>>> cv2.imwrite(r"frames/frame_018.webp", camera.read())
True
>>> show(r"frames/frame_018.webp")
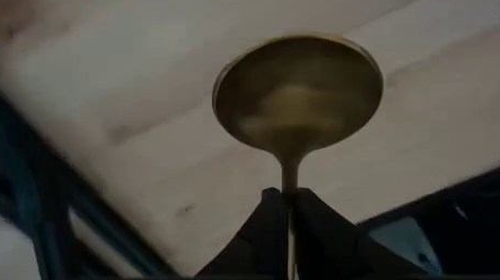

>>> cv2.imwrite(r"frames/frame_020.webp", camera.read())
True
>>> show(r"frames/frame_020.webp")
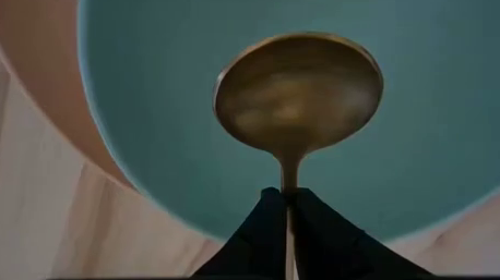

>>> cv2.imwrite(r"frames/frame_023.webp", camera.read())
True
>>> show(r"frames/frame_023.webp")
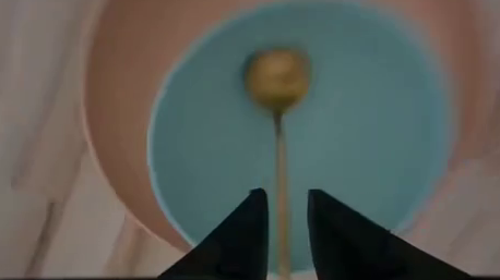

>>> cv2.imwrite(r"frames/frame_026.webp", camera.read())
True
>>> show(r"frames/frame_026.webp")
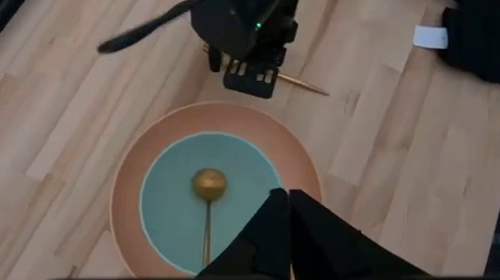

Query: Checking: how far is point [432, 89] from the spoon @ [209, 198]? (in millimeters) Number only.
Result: 370
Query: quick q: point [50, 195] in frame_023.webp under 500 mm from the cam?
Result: Yes
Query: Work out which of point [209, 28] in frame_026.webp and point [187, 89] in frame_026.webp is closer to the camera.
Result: point [209, 28] in frame_026.webp
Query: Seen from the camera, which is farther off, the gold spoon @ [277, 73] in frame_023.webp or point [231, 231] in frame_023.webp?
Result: gold spoon @ [277, 73] in frame_023.webp
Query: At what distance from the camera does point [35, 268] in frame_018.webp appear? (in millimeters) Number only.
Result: 384
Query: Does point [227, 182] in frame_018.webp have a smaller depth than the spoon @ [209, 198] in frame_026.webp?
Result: Yes
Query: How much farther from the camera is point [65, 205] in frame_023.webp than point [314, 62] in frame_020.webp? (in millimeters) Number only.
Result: 152
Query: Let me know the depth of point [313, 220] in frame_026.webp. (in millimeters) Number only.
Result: 82
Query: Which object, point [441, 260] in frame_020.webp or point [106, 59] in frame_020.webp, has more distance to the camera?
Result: point [441, 260] in frame_020.webp
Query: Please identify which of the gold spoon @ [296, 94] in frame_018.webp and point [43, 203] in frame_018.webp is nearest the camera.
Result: gold spoon @ [296, 94] in frame_018.webp
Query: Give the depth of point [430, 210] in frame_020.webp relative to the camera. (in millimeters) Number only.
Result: 130
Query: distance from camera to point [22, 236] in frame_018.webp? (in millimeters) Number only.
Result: 357
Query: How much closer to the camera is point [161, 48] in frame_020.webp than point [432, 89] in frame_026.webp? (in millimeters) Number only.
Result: 415
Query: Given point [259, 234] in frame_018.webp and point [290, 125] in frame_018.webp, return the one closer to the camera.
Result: point [259, 234] in frame_018.webp
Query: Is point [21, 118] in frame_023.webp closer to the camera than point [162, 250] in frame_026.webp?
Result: Yes
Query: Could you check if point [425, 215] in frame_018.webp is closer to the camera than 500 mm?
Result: Yes
